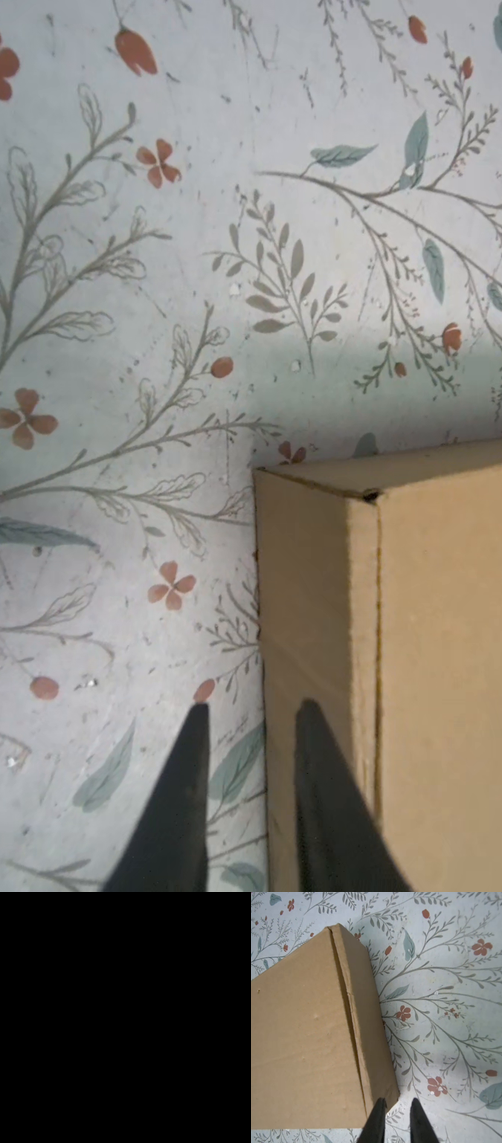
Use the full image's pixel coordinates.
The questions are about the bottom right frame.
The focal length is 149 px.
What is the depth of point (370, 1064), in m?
0.124
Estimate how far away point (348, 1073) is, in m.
0.125
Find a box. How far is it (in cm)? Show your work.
Position in the image: (284, 1041)
Edges: (275, 964), (310, 1128)
Span in pixels = sqrt((310 - 275)**2 + (1128 - 964)**2) = 168 px
Real span ~ 15.9 cm
Distance from the camera = focal length * real span / span in pixels = 149 * 15.9 / 168 = 14.1 cm
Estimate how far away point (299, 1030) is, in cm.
14.6
